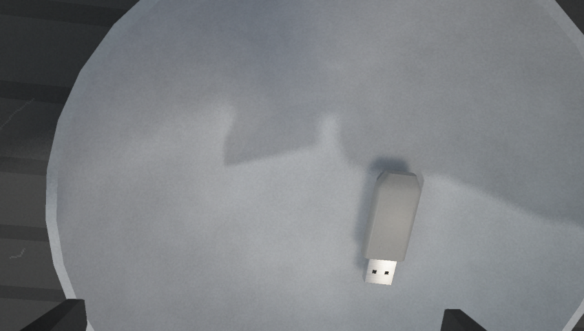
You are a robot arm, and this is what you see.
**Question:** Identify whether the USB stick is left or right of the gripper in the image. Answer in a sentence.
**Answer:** To grasp the USB stick, the jaws have to slide right.

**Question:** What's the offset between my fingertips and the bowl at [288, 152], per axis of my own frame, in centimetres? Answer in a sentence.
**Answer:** The fingertips will meet the bowl after a gripper-frame move of 0.7 cm right, 2.1 cm up and 7.0 cm forward.

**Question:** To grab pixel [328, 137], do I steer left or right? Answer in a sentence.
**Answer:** The lateral correction needed for pixel [328, 137] is to the right.

